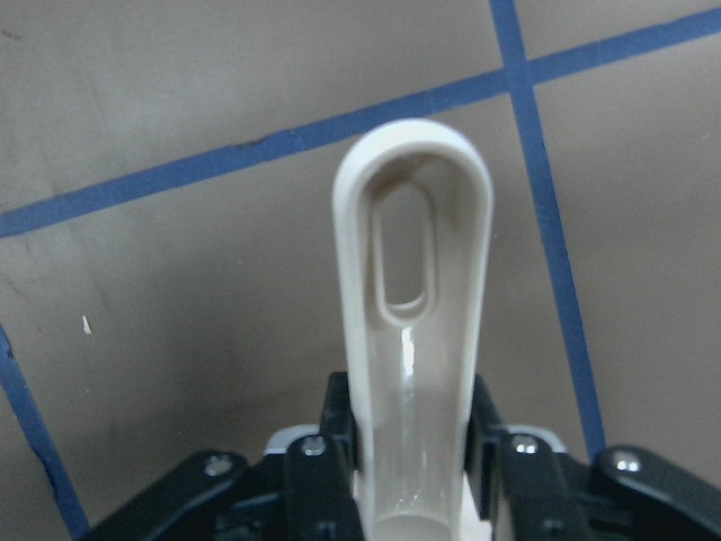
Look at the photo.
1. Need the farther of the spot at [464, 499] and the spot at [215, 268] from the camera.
The spot at [215, 268] is the more distant one.
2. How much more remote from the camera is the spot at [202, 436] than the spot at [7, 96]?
The spot at [202, 436] sits 3.0 centimetres further back.
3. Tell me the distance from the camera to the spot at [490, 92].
That's 21.2 centimetres.
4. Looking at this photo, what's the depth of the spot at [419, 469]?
About 16.2 centimetres from the camera.
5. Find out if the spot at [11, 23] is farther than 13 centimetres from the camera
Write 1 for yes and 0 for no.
1
